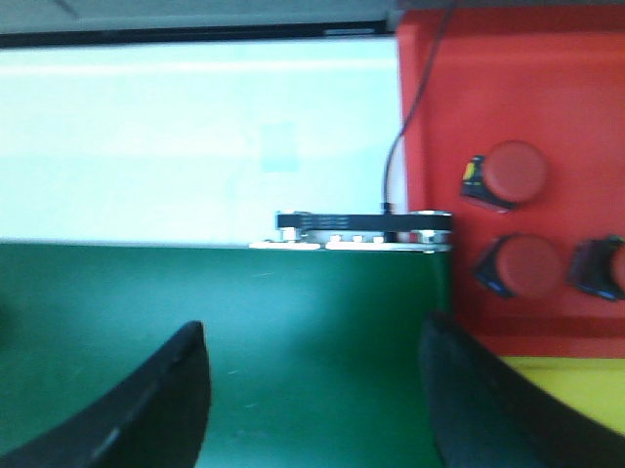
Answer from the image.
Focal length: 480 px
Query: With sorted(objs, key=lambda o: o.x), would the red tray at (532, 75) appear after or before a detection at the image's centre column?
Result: after
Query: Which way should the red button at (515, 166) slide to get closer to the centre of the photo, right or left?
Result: left
